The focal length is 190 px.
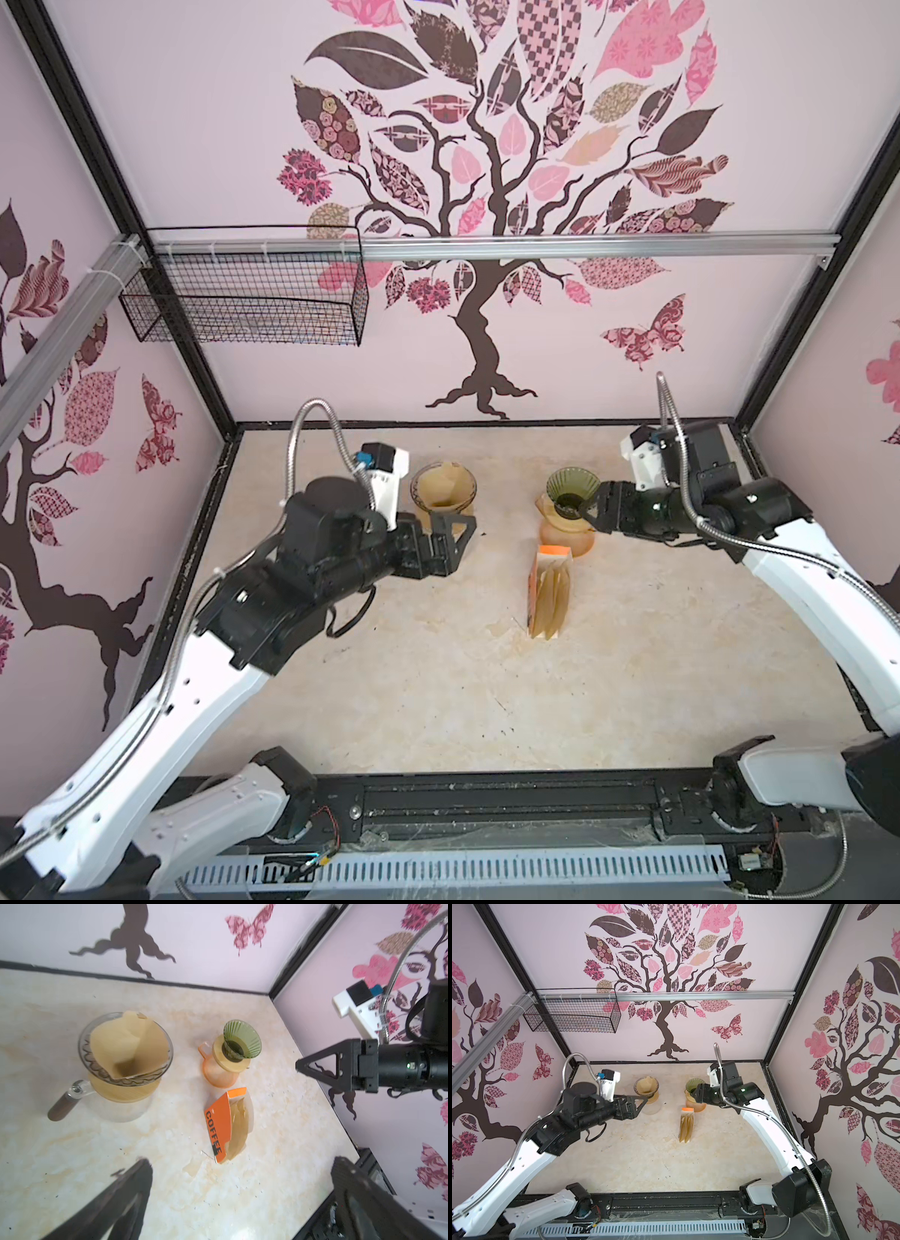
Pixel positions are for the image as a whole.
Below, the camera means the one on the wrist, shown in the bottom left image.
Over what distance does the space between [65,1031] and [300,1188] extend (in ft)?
2.095

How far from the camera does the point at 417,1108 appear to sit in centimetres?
52.8

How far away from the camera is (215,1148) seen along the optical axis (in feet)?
1.382

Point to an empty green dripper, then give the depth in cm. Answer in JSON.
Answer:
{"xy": [242, 1043], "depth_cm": 45.9}

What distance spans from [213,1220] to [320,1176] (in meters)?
0.329

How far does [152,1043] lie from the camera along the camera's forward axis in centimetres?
29.8

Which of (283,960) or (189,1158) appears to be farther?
(283,960)

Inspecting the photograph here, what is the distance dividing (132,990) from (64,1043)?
0.700 ft

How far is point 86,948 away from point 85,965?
4.2cm

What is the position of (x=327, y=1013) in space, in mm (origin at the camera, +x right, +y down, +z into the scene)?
(417, -220, 709)

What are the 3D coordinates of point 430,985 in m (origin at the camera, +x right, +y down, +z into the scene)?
(0.241, -0.094, 0.191)

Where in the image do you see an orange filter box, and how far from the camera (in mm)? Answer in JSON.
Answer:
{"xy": [228, 1125], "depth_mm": 372}

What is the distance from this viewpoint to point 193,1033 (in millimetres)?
557

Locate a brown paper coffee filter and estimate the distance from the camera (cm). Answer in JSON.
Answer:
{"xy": [126, 1046], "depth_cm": 29.5}

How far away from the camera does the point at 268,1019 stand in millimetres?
763

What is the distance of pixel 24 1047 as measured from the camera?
375mm

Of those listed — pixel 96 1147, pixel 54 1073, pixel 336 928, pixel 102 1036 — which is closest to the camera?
pixel 102 1036

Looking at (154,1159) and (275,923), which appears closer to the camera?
(154,1159)

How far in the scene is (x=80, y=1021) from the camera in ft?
1.440

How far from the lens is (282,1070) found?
0.653m
